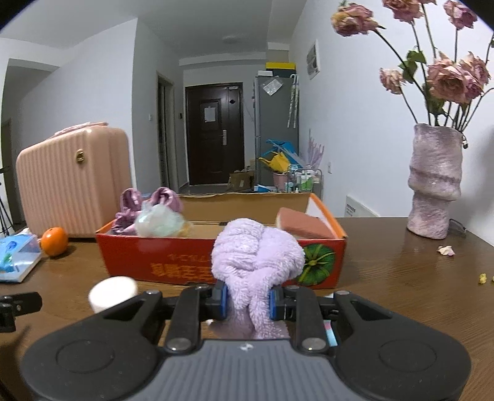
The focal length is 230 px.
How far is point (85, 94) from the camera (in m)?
2.082
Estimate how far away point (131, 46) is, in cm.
191.2
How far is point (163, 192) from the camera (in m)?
0.333
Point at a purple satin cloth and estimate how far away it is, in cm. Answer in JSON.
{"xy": [133, 210], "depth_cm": 33.9}
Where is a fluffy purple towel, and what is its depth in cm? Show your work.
Location: (258, 256)
Endpoints: (214, 278), (290, 279)
Size in pixels = sqrt((290 - 214)**2 + (279 - 278)**2) = 76 px
True size ~ 4.2 cm
Distance from the camera = focal length * true size / size in pixels = 230 * 4.2 / 76 = 12.7 cm
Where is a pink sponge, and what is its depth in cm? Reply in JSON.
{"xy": [304, 227], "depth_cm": 28.4}
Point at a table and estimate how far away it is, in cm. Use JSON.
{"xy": [401, 278], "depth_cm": 27.7}
